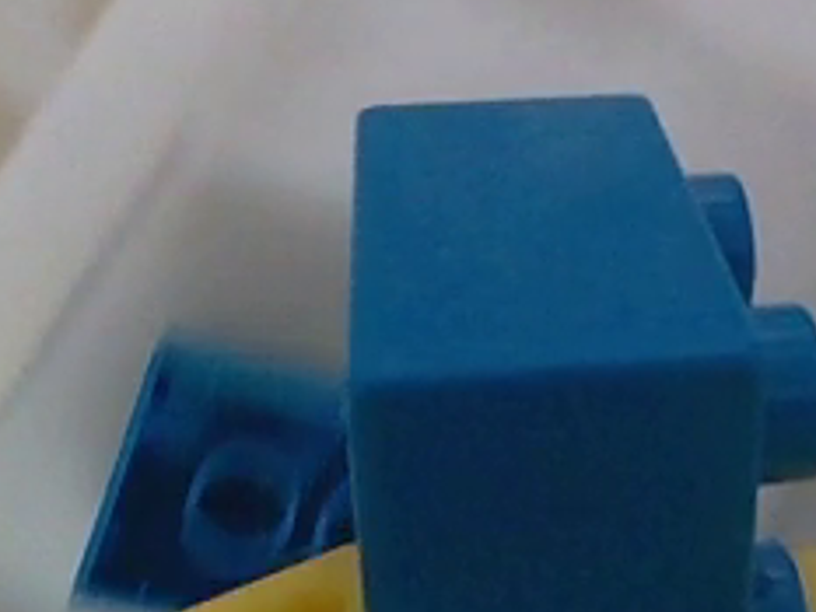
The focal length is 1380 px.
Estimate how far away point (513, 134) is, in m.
0.085
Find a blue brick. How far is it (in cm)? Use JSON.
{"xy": [537, 323], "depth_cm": 6.5}
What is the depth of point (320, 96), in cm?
19.0
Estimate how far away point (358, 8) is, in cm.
19.2
